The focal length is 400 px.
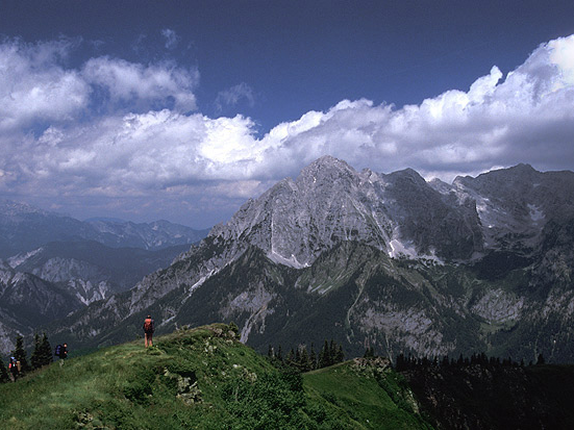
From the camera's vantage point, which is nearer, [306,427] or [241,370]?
[306,427]

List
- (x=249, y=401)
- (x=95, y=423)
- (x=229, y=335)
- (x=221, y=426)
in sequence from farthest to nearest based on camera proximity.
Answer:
(x=229, y=335) → (x=249, y=401) → (x=221, y=426) → (x=95, y=423)

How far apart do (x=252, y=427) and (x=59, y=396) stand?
1226 centimetres

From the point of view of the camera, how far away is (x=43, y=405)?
22.2 metres

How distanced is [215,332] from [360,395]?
39824 millimetres

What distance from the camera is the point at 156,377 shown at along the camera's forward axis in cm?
2990

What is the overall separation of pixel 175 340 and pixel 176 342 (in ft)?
0.64

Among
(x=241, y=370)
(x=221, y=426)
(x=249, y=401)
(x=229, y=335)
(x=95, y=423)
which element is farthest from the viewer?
(x=229, y=335)

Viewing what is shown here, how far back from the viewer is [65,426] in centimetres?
2050

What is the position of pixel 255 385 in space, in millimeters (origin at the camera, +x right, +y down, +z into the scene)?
(-2787, 15213, 35084)

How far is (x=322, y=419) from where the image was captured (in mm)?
38587

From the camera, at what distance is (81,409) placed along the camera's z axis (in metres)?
22.4

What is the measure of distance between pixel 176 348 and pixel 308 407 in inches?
558

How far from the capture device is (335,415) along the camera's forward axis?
45.1 meters

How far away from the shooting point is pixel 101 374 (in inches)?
1098

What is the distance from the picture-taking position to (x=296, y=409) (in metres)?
34.9

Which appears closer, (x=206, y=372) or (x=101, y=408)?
(x=101, y=408)

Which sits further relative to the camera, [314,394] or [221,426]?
[314,394]

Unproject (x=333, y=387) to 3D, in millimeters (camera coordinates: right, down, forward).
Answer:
(8752, 32737, 74928)

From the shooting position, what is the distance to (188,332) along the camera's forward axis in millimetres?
44307

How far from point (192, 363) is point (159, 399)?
7.01m

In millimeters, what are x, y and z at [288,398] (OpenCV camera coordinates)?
(67, 16391, 35302)

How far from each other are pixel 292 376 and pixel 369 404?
3383cm
